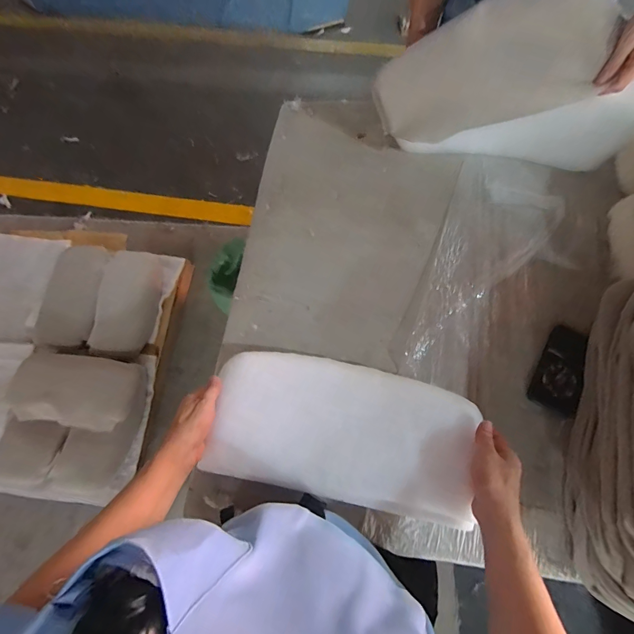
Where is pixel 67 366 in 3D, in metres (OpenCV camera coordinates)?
(-0.942, 0.188, 1.306)

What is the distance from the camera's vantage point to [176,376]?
1517 millimetres

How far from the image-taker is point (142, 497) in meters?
0.440

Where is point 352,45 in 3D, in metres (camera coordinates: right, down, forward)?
(0.217, -1.653, 2.105)

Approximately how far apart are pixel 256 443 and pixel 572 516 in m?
0.526

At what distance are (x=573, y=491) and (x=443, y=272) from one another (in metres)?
0.438

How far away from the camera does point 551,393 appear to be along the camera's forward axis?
2.052 ft

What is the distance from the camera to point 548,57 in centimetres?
59.9

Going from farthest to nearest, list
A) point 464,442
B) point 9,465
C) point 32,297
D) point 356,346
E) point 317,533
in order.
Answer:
point 32,297 > point 9,465 > point 356,346 > point 464,442 > point 317,533

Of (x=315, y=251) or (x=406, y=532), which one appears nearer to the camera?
(x=406, y=532)

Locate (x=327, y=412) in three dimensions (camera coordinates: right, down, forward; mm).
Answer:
(17, 162, 584)

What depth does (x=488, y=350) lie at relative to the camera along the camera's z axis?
0.666 m

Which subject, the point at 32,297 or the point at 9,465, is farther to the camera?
the point at 32,297

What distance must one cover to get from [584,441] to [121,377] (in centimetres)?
137.5

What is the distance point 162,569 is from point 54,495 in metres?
1.324

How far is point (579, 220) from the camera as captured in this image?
74.7 cm

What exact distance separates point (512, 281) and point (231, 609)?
28.21 inches

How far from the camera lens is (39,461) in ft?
3.864

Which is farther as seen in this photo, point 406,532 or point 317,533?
point 406,532

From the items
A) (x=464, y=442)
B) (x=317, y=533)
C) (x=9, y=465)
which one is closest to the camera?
(x=317, y=533)

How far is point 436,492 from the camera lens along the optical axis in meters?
0.526

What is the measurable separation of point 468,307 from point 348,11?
2348 millimetres

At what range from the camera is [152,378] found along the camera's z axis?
134.8 centimetres
